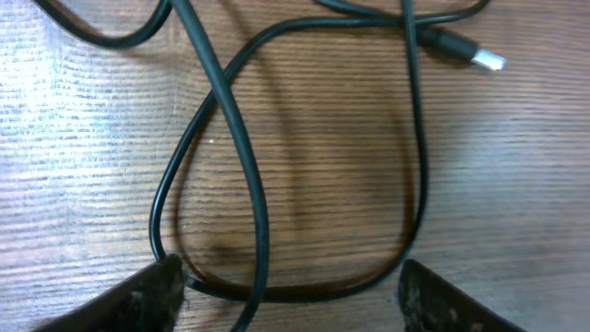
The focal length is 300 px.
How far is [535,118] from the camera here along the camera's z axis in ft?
0.43

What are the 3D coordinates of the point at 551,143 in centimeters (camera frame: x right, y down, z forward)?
(11.7, -1.1, 13.5)

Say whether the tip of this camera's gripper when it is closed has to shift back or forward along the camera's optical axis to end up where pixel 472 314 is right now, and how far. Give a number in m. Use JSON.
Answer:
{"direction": "back", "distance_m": 0.034}

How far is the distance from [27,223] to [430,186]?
15.3 cm

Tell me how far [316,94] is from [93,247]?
0.10 metres

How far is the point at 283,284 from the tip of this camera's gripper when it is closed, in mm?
29

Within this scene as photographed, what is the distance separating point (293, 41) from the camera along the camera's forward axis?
11.1 centimetres

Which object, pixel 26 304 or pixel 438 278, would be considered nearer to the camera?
pixel 438 278

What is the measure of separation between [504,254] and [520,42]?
9.5 cm

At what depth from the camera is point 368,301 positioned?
5.02 inches

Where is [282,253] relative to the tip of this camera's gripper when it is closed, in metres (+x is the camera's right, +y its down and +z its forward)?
(-0.004, 0.001, 0.023)

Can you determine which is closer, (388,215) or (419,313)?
(419,313)

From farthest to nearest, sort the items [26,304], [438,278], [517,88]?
1. [517,88]
2. [26,304]
3. [438,278]

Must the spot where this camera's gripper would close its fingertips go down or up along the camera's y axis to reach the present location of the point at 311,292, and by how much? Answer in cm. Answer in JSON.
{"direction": "down", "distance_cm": 1.8}

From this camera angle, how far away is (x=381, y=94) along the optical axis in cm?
11.9

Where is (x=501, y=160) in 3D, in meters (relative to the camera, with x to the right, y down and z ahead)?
(0.091, -0.003, 0.132)

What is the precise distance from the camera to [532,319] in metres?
0.14

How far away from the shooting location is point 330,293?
123 millimetres

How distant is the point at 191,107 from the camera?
10.8 centimetres

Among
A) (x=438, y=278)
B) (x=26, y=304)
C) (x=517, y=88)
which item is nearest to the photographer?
(x=438, y=278)

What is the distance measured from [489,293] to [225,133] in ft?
0.46

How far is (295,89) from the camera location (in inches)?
4.46

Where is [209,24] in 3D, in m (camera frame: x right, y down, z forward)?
(-0.031, -0.051, 0.106)

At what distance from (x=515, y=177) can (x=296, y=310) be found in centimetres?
11.4

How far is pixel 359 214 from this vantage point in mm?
123

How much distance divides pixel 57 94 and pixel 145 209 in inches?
1.91

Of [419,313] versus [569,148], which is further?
[569,148]
